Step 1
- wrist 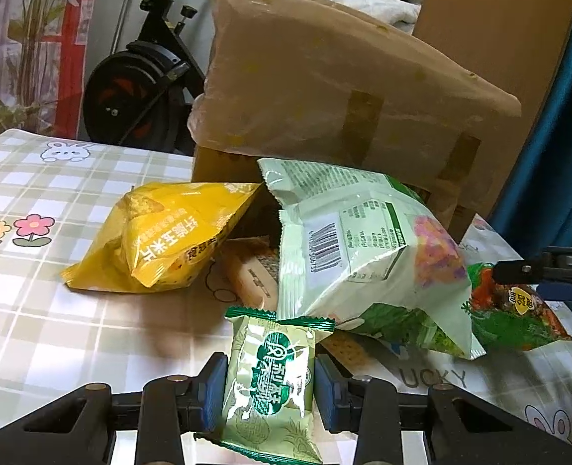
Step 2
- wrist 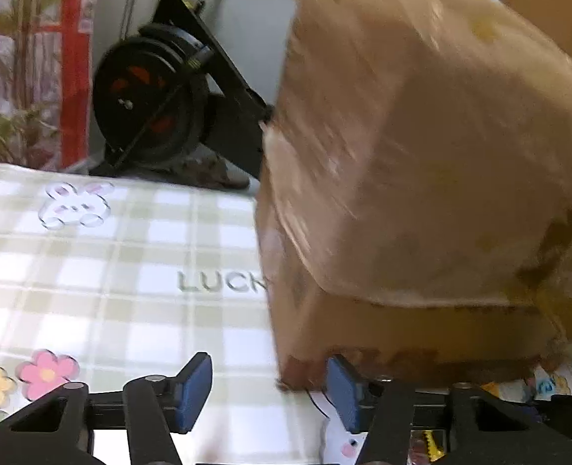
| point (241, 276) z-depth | 31cm. |
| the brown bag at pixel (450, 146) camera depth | 13cm. |
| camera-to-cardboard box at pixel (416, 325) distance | 19cm. |
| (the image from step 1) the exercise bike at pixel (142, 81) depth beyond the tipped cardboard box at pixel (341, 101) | 89cm. |
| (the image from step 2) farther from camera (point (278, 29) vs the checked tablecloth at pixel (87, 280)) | Point (278, 29). |
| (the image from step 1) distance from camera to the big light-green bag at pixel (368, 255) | 20cm. |
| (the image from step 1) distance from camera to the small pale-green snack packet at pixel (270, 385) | 12cm. |
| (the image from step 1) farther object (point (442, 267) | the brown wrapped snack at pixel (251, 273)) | The brown wrapped snack at pixel (251, 273). |
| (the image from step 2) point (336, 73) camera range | 16cm. |
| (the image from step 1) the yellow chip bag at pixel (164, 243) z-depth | 21cm. |
